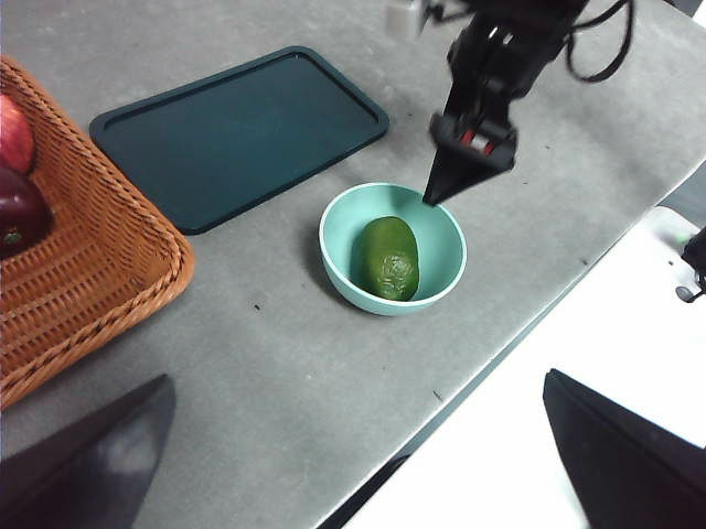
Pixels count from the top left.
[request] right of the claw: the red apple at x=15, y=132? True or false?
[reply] false
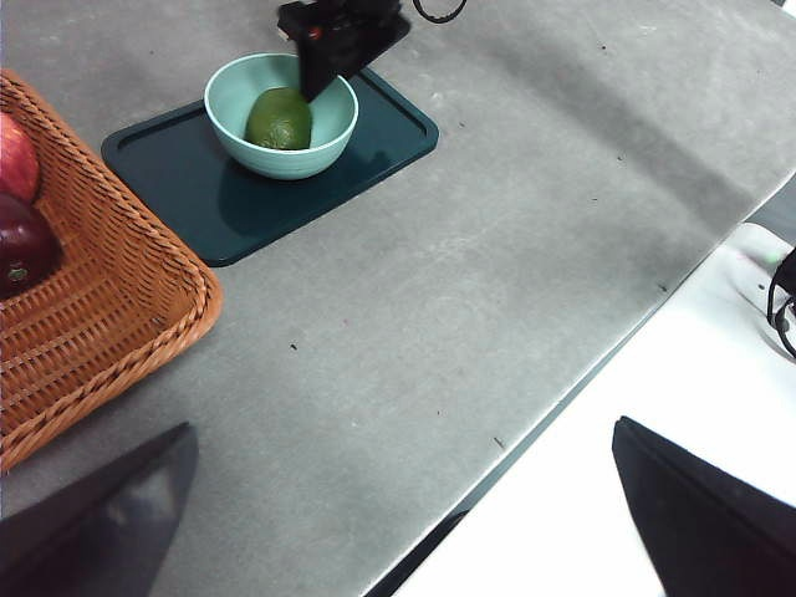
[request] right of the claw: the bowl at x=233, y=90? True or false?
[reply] false
